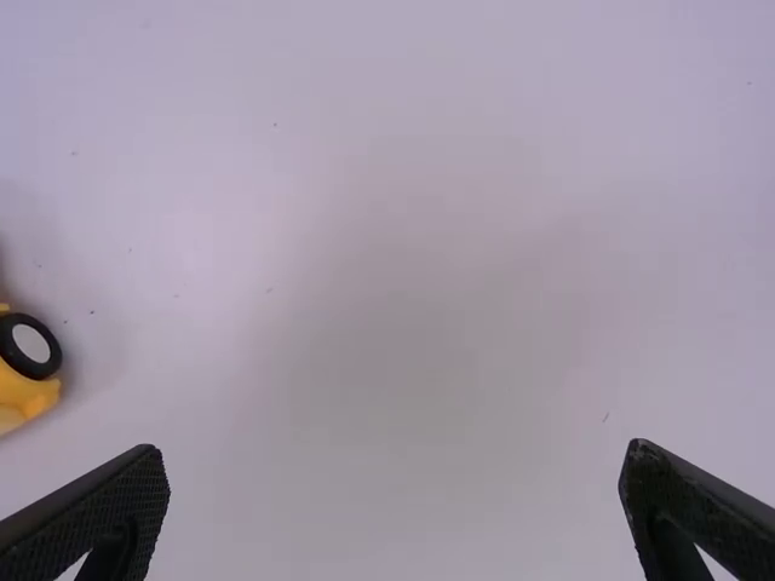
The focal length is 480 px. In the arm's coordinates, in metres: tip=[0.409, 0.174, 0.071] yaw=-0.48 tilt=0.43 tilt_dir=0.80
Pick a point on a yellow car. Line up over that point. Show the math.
Yellow car: at (30, 351)
Going straight down, the gripper lands at: (360, 367)
Gap right in the picture ~ -0.121 m
Gap up in the picture ~ 0.012 m
Picture right, in the arm's axes = (cos(yaw), sin(yaw)) = (cos(-0.48), sin(-0.48)) = (0.887, -0.462)
Picture up, in the arm's axes = (-sin(yaw), cos(yaw)) = (0.462, 0.887)
Move = gap right * picture right + gap up * picture up = -0.121 * (0.887, -0.462) + 0.012 * (0.462, 0.887) = (-0.102, 0.067) m
New position = tip + move = (0.409, 0.174) + (-0.102, 0.067) = (0.307, 0.241) m
Length of the move = sqrt((-0.102)**2 + 0.067**2) = 0.122 m
Lined up to begin with (within 0.02 m)? 0.122 >= 0.02, so no
